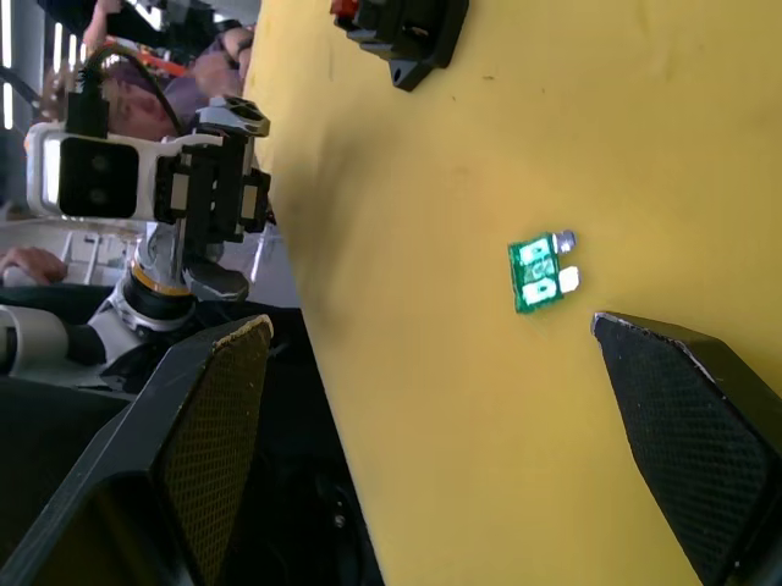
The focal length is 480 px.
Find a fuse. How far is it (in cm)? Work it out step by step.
Position in the image: (541, 283)
Opposite edges: (541, 236), (550, 304)
Apparent size = sqrt((550 - 541)**2 + (304 - 236)**2) = 69 px
Physical size ~ 1.9 cm
Depth = focal length * physical size / apparent size = 480 * 1.9 / 69 = 13.2 cm
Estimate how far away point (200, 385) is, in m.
0.067
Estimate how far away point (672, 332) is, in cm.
8.2
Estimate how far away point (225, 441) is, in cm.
7.4
